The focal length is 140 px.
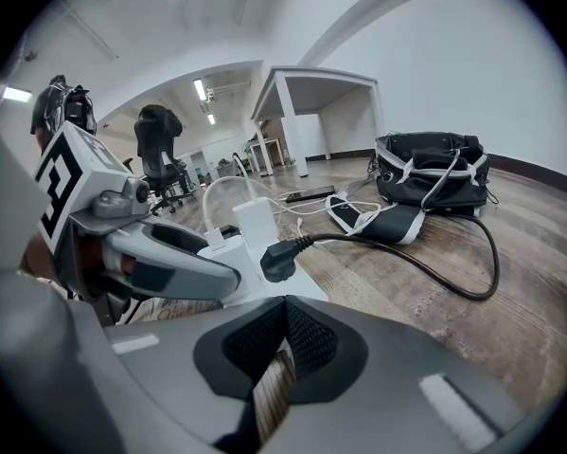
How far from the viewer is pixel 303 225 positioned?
0.301 meters

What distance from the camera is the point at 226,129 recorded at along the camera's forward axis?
16.265 feet

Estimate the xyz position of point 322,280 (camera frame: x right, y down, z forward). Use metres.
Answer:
(0.046, 0.063, 0.160)

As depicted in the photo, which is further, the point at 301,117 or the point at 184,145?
the point at 184,145

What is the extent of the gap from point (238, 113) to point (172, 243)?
6.919m

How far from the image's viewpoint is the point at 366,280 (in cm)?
14.0

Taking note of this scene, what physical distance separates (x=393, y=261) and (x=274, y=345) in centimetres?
16.2

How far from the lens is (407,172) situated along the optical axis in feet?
0.698

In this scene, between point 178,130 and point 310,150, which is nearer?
point 178,130

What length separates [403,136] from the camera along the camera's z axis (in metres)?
0.393

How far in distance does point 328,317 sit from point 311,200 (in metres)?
0.399

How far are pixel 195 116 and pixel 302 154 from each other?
638.6cm

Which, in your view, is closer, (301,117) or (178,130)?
(178,130)

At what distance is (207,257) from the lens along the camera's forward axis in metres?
0.111

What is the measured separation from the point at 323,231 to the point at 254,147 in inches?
157.63

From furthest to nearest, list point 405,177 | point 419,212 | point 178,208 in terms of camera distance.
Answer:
point 178,208 > point 405,177 > point 419,212

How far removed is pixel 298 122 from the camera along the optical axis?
2.280m

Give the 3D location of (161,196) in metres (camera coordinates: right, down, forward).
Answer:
(-1.514, -0.374, 1.449)

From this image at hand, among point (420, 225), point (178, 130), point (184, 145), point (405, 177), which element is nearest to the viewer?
point (420, 225)

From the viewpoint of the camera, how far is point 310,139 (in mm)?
2239

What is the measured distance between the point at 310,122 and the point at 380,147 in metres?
2.255

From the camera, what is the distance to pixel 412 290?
4.21 inches

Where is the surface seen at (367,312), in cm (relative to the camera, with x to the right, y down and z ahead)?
(7.8, 7.9, 10.9)
